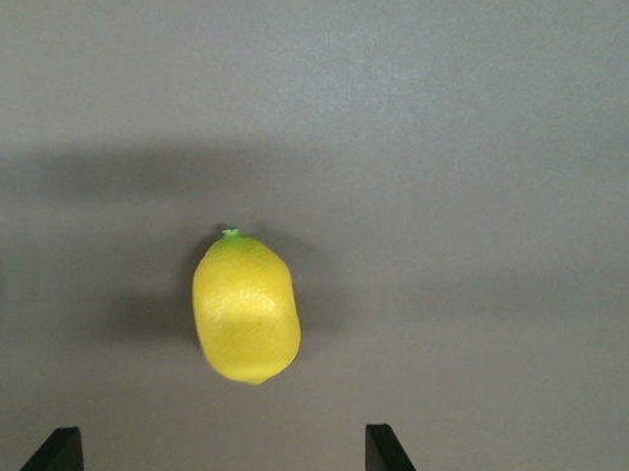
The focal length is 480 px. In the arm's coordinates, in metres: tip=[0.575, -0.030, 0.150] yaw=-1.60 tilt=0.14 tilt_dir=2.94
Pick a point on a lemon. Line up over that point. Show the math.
Lemon: at (246, 310)
Going straight down, the gripper lands at: (238, 322)
Error right in the picture ≈ 0.005 m
Error up in the picture ≈ 0.006 m
Picture right, in the arm's axes = (cos(yaw), sin(yaw)) = (cos(-1.60), sin(-1.60)) = (-0.029, -1.000)
Picture up, in the arm's axes = (-sin(yaw), cos(yaw)) = (1.000, -0.029)
Move = error right × picture right + error up × picture up = 0.005 × (-0.029, -1.000) + 0.006 × (1.000, -0.029) = (0.006, -0.005) m
Goal = tip + move = (0.575, -0.030) + (0.006, -0.005) = (0.581, -0.035) m
Length of the move = √(0.006² + (-0.005)²) = 0.008 m
Lined up already (within 0.02 m)? 0.008 < 0.02, so yes
